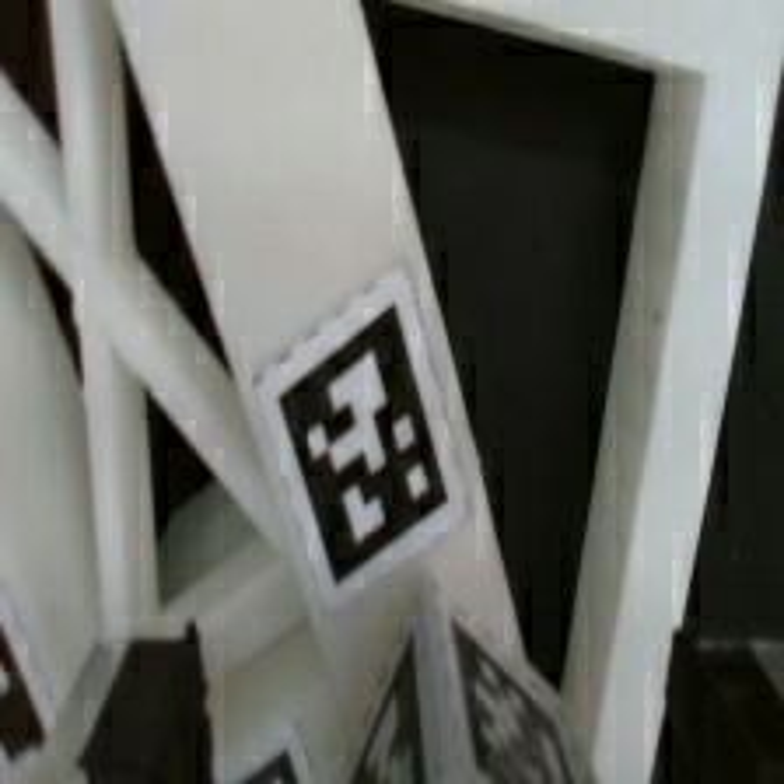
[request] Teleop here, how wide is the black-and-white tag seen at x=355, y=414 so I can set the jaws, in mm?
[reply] It measures about 24 millimeters.
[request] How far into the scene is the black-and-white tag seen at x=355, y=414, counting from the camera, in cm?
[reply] Maybe 8 centimeters.
